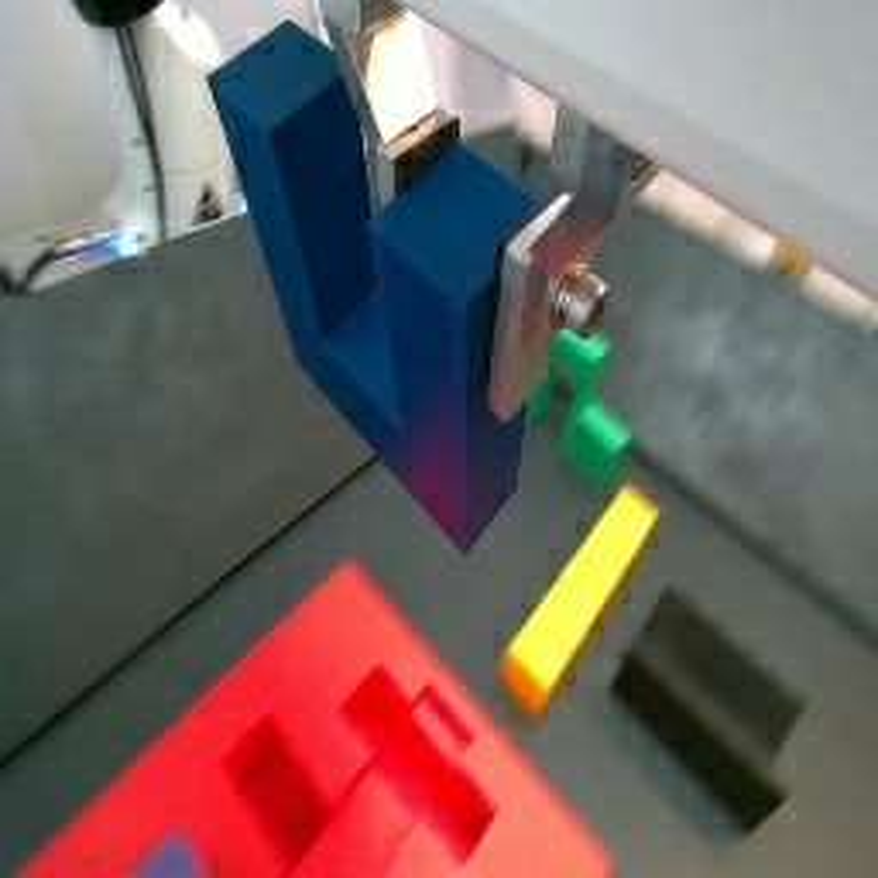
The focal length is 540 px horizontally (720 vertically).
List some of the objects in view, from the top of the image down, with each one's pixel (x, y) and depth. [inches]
- green block: [577, 361]; 21.7 in
- green block: [536, 406]; 24.5 in
- green block: [595, 440]; 22.2 in
- yellow rectangular block: [536, 663]; 15.9 in
- black plastic block: [725, 718]; 17.1 in
- red puzzle board: [341, 745]; 13.1 in

